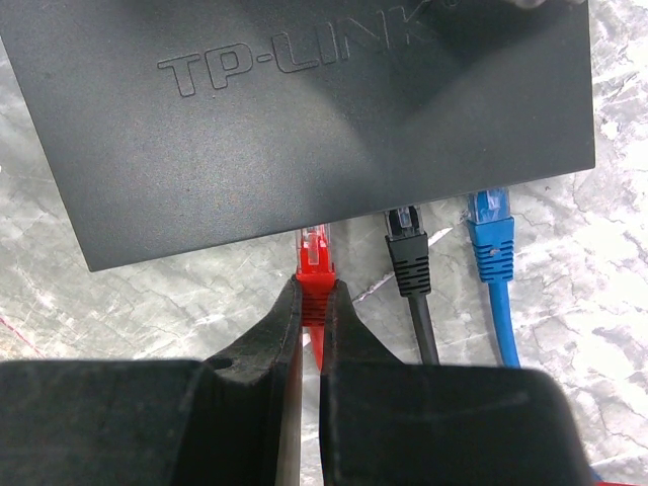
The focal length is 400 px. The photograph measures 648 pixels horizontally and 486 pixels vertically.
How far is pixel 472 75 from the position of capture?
0.362 ft

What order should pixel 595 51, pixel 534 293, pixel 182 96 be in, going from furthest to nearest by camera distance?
pixel 534 293, pixel 595 51, pixel 182 96

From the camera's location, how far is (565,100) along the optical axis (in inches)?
4.41

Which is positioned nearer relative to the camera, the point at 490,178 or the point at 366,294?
the point at 490,178

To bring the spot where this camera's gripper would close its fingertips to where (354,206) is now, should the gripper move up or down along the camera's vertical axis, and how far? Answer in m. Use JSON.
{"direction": "up", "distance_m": 0.029}

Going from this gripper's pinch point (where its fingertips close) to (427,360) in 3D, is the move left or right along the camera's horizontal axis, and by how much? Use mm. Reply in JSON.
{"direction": "right", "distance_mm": 41}

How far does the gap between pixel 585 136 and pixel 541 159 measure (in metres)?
0.014

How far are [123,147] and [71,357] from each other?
0.100 meters

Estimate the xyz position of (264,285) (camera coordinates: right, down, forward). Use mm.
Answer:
(-26, 17, 153)

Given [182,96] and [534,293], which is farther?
[534,293]

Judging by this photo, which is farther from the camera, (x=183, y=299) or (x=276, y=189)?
(x=183, y=299)

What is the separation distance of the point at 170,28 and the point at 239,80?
22 millimetres

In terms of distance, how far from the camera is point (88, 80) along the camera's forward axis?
0.110m

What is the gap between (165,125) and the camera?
114 mm

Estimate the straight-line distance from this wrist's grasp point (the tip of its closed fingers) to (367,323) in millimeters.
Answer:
25

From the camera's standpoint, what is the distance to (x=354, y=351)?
8.1 cm

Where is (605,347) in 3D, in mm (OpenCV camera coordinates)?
(111, 43, 159)

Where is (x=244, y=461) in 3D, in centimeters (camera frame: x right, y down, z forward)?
(-1.2, 2.9, 5.2)

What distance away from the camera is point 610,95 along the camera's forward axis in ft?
0.445

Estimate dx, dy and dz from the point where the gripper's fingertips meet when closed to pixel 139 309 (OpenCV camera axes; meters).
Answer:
(-0.070, 0.008, 0.007)

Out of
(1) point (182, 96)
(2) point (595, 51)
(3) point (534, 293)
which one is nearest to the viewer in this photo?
(1) point (182, 96)

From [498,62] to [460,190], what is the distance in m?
0.037

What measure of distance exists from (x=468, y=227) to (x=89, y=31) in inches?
5.24

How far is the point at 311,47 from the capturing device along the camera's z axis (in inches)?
4.28

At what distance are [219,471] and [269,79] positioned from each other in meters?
0.098

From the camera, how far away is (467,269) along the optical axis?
15.1cm

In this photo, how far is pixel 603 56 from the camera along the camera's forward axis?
13.2 centimetres
